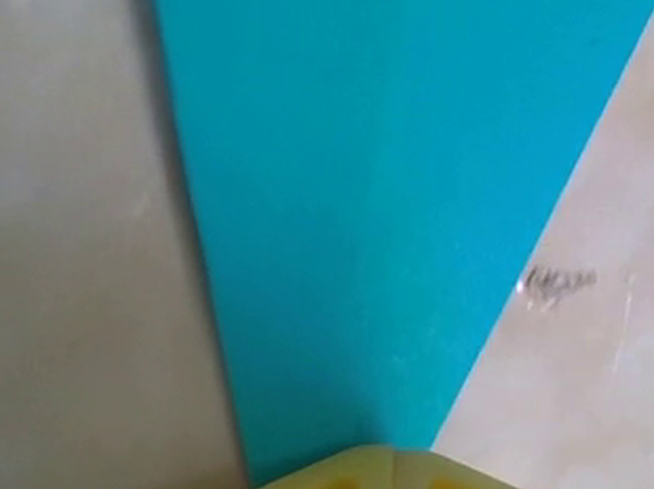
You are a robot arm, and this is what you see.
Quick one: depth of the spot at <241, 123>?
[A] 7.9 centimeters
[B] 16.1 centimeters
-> A
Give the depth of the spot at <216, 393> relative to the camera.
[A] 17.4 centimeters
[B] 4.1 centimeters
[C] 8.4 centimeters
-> C
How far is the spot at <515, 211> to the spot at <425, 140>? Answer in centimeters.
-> 1.7 centimeters
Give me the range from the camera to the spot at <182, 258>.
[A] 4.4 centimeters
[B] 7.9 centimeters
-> B
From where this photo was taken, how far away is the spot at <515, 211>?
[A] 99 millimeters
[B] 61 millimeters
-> A
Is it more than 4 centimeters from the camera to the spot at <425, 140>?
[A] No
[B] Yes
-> B
